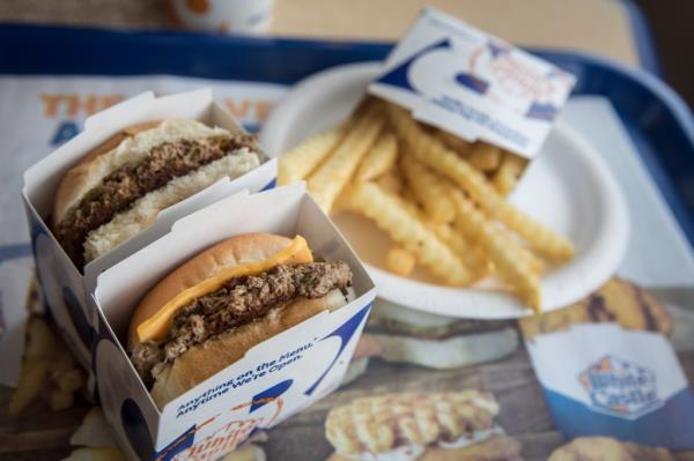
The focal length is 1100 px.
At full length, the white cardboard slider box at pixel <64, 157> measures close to 8.0 centimetres.
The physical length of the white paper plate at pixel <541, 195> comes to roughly 15.4 centimetres.
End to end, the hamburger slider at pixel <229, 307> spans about 6.4 centimetres.
